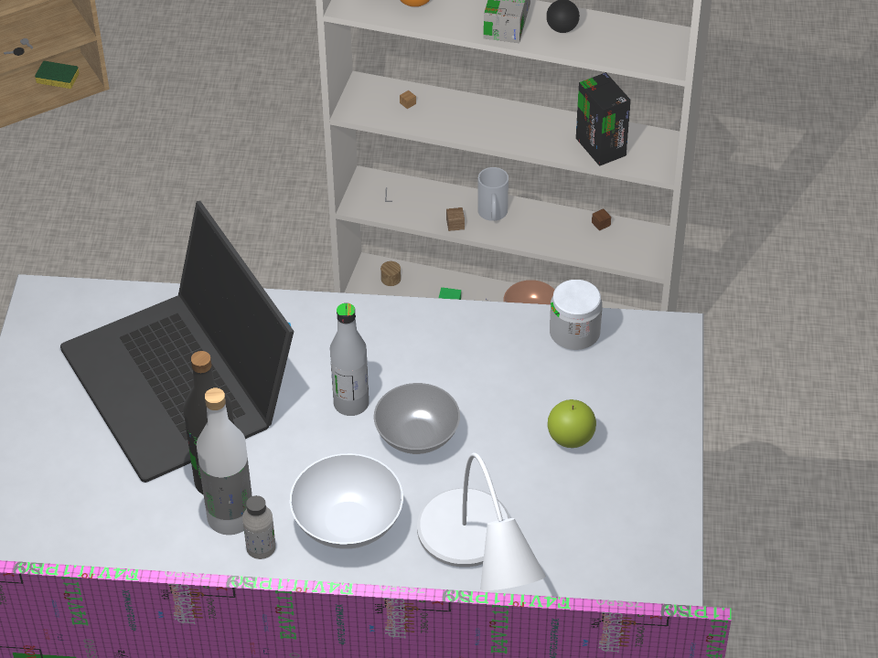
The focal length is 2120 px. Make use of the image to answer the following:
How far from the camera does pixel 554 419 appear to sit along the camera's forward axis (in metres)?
3.453

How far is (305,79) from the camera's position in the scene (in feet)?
17.910

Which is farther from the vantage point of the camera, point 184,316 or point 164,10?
point 164,10

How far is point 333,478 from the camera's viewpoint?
11.218 feet

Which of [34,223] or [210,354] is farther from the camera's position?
[34,223]

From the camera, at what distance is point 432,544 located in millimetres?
3341

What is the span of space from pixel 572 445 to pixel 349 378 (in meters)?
0.381

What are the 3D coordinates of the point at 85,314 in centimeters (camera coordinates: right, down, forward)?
(-61.7, -2.5, 369.7)

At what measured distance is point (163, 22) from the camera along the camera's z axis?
5.616 metres

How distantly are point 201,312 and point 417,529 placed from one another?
0.581m

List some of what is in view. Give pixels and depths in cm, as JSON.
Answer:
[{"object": "jar", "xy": [575, 314], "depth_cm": 356.6}]

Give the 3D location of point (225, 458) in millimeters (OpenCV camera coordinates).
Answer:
(-327, 198, 3237)

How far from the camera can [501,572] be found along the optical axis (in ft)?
9.862

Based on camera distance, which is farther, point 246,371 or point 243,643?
point 246,371

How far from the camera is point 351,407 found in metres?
3.523

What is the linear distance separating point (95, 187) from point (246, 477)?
2054 millimetres

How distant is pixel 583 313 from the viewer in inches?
140.38

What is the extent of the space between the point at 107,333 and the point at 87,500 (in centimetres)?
35.2
